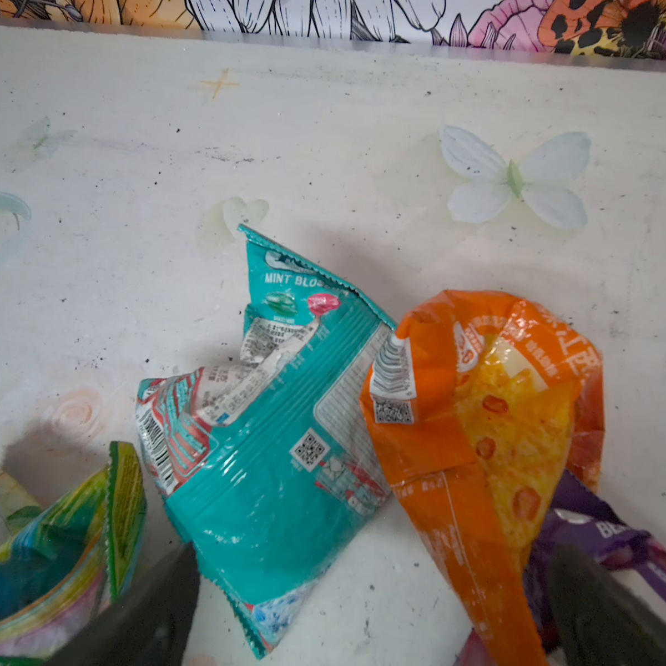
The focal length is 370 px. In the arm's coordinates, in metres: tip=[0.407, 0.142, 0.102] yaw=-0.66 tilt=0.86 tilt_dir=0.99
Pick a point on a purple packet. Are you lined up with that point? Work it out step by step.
Purple packet: pixel (581, 523)
Where the gripper would land if lowered vertically: (387, 543)
Offset right in the image ≈ 0.072 m
Offset up in the image ≈ 0.008 m
Image right, in the arm's axes = (cos(yaw), sin(yaw)) = (cos(-0.66), sin(-0.66)) = (0.790, -0.613)
Image up, in the arm's axes = (-sin(yaw), cos(yaw)) = (0.613, 0.790)
Move = offset right × image right + offset up × image up = 0.072 × (0.790, -0.613) + 0.008 × (0.613, 0.790) = (0.062, -0.038) m
New position = tip + move = (0.407, 0.142) + (0.062, -0.038) = (0.469, 0.104) m
Length of the move = √(0.062² + (-0.038)²) = 0.073 m
Lined up (within 0.02 m)? 0.073 ≥ 0.02, so no
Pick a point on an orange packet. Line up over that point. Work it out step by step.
Orange packet: pixel (482, 392)
Where the gripper would land if lowered vertically: (387, 543)
Offset right in the image ≈ 0.041 m
Offset up in the image ≈ 0.052 m
Image right, in the arm's axes = (cos(yaw), sin(yaw)) = (cos(-0.66), sin(-0.66)) = (0.790, -0.613)
Image up, in the arm's axes = (-sin(yaw), cos(yaw)) = (0.613, 0.790)
Move = offset right × image right + offset up × image up = 0.041 × (0.790, -0.613) + 0.052 × (0.613, 0.790) = (0.064, 0.016) m
New position = tip + move = (0.407, 0.142) + (0.064, 0.016) = (0.471, 0.158) m
Length of the move = √(0.064² + 0.016²) = 0.066 m
Lined up before moving (within 0.02 m)? 0.066 ≥ 0.02, so no
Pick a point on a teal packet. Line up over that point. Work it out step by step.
Teal packet: pixel (256, 445)
Where the gripper would land if lowered vertically: (387, 543)
Offset right in the image ≈ -0.046 m
Offset up in the image ≈ 0.035 m
Image right, in the arm's axes = (cos(yaw), sin(yaw)) = (cos(-0.66), sin(-0.66)) = (0.790, -0.613)
Image up, in the arm's axes = (-sin(yaw), cos(yaw)) = (0.613, 0.790)
Move = offset right × image right + offset up × image up = -0.046 × (0.790, -0.613) + 0.035 × (0.613, 0.790) = (-0.015, 0.056) m
New position = tip + move = (0.407, 0.142) + (-0.015, 0.056) = (0.392, 0.198) m
Length of the move = √((-0.015)² + 0.056²) = 0.058 m
Lined up before moving (within 0.02 m)? 0.058 ≥ 0.02, so no
